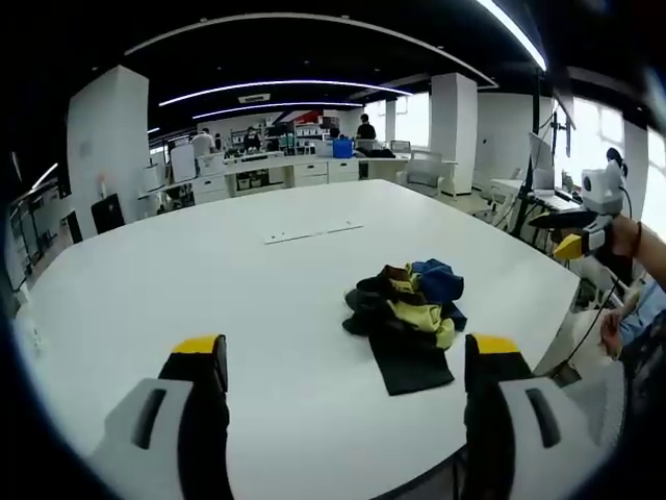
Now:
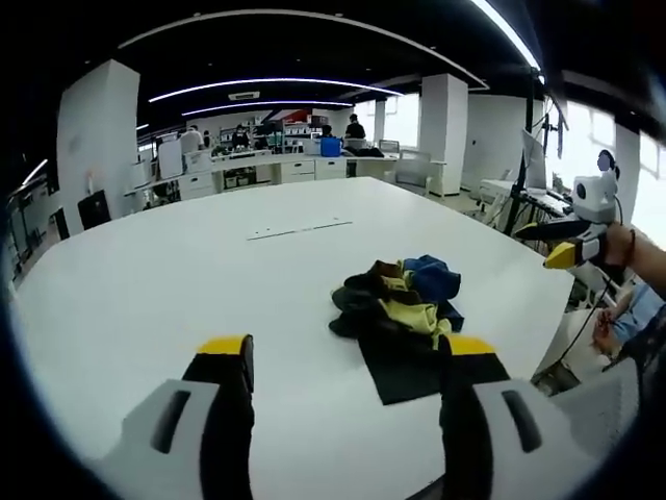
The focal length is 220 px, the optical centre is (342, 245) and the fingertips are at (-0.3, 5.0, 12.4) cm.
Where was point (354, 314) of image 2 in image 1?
[365, 313]
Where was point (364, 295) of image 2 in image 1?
[374, 296]
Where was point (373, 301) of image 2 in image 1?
[382, 302]
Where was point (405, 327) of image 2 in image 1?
[411, 326]
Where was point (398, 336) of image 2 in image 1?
[404, 335]
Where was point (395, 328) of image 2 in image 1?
[402, 327]
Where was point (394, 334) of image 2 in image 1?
[401, 333]
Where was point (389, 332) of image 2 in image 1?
[396, 331]
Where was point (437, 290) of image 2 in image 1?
[441, 292]
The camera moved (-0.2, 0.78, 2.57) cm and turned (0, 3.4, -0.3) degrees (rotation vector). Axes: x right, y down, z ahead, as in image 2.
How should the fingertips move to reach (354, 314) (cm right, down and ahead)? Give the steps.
Match in image 1: (365, 313)
Lens distortion: small
Without the rotation = (365, 313) rotated by (0, -3.4, 0.3) degrees = (352, 313)
Disparity in x = 352 - 354 = -2 px, too small to triangulate
Depth ~ 26.0 cm
Right of the camera ~ 1.4 cm
Down from the camera ~ 8.4 cm
From the fingertips = (right, down, depth) - fingertips = (1.4, 8.4, 26.0) - (-0.3, 5.0, 12.4) = (1.7, 3.4, 13.6) cm
Between the fingers? no
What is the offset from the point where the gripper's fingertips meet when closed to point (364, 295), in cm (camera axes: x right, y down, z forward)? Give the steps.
Match in image 1: (374, 296)
Lens distortion: small
Without the rotation = (374, 296) rotated by (0, -3.4, 0.3) degrees = (361, 296)
Disparity in x = 361 - 364 = -3 px, too small to triangulate
Depth ~ 26.1 cm
Right of the camera ~ 2.6 cm
Down from the camera ~ 6.1 cm
From the fingertips = (right, down, depth) - fingertips = (2.6, 6.1, 26.1) - (-0.3, 5.0, 12.4) = (2.9, 1.1, 13.7) cm
Between the fingers? no
